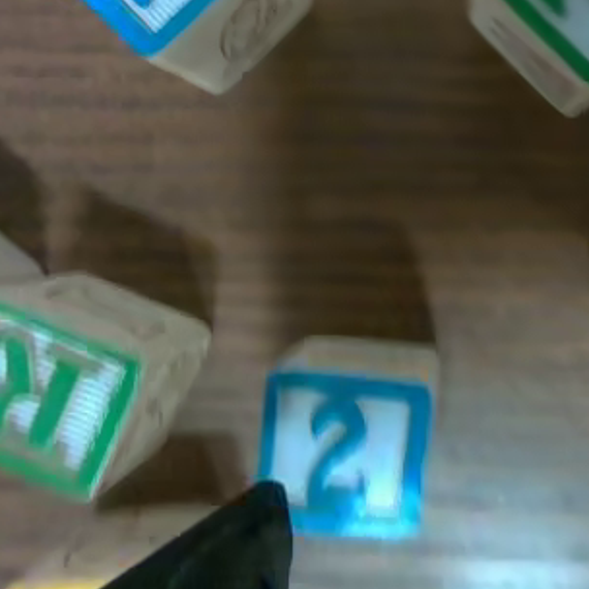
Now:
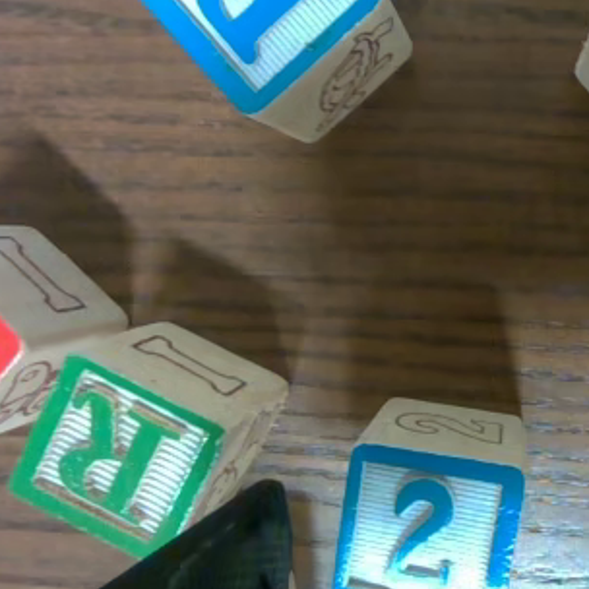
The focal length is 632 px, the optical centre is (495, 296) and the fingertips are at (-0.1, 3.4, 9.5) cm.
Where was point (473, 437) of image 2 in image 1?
[384, 361]
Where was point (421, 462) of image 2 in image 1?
[334, 385]
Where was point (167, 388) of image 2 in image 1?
[83, 329]
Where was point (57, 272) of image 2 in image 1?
out of view
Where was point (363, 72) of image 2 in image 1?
[263, 19]
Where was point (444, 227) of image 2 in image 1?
[352, 170]
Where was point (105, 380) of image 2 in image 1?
[18, 324]
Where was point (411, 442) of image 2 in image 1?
[324, 366]
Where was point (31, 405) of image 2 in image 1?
out of view
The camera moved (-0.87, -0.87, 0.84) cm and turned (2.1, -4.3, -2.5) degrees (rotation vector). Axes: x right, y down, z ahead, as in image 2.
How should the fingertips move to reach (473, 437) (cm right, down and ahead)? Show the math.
Same point in image 1: (384, 361)
Lens distortion: small
Without the rotation = (384, 361) rotated by (-2.1, 4.3, 2.5) degrees = (429, 380)
Disparity in y = 380 - 437 = -57 px
Pixels from centre = 380 - 296 = 84 px
Depth = (focal length * move down - pixels from centre * move ahead) / disparity = (632 * (-0.87) - 84 * 0.84) / (-57) = (-549.84 - 70.56) / (-57) = -620.4 / (-57) = 10.9 cm
Right of the camera = (x - centre x) * depth / focal length = (473 - 495) * 10.9 / 632 = -0.4 cm
Down from the camera = (y - centre y) * depth / focal length = (437 - 296) * 10.9 / 632 = 2.4 cm
From the fingertips = (right, down, depth) - fingertips = (-0.4, 2.4, 10.9) - (-0.1, 3.4, 9.5) = (-0.3, -1.0, 1.4) cm
If I closed now, would that point be between the fingertips? no
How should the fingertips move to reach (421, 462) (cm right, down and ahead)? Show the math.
Same point in image 1: (334, 385)
Lens distortion: small
Without the rotation = (334, 385) rotated by (-2.1, 4.3, 2.5) degrees = (379, 401)
Disparity in y = 401 - 462 = -61 px
Pixels from centre = 401 - 296 = 105 px
Depth = (focal length * move down - pixels from centre * move ahead) / disparity = (632 * (-0.87) - 105 * 0.84) / (-61) = (-549.84 - 88.2) / (-61) = -638.04 / (-61) = 10.5 cm
Right of the camera = (x - centre x) * depth / focal length = (421 - 495) * 10.5 / 632 = -1.2 cm
Down from the camera = (y - centre y) * depth / focal length = (462 - 296) * 10.5 / 632 = 2.8 cm
From the fingertips = (right, down, depth) - fingertips = (-1.2, 2.8, 10.5) - (-0.1, 3.4, 9.5) = (-1.1, -0.6, 1.0) cm
If I closed now, would that point be between the fingertips? maybe
